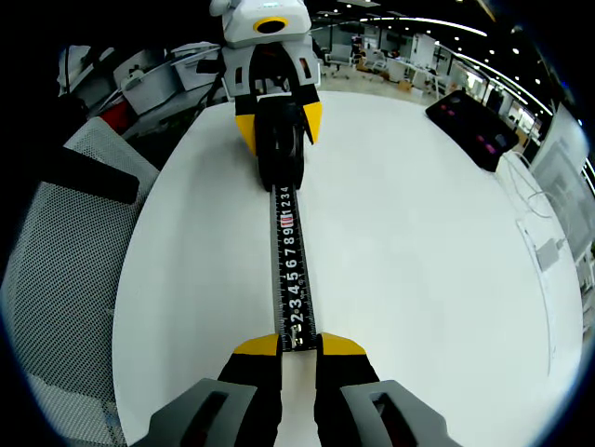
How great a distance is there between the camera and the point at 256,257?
0.527 ft

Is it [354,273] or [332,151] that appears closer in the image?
[354,273]

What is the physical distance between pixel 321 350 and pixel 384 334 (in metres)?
0.065

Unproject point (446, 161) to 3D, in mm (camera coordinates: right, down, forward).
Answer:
(231, -118, 230)

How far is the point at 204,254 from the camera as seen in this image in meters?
0.163

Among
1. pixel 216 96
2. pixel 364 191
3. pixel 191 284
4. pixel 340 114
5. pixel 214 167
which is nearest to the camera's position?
pixel 191 284

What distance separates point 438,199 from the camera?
0.185 meters

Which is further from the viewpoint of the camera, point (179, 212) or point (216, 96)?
point (216, 96)

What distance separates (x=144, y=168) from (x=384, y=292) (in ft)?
1.189

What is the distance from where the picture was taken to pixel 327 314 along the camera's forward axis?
13.2cm

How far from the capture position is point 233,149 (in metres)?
0.258

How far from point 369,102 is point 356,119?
0.132m

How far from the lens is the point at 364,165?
0.219m

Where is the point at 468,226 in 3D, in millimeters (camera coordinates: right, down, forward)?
(193, -11, 165)

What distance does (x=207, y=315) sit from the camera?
134 mm

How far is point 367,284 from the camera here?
14.2 cm

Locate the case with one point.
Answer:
[279,139]

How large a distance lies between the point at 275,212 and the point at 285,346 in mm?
114
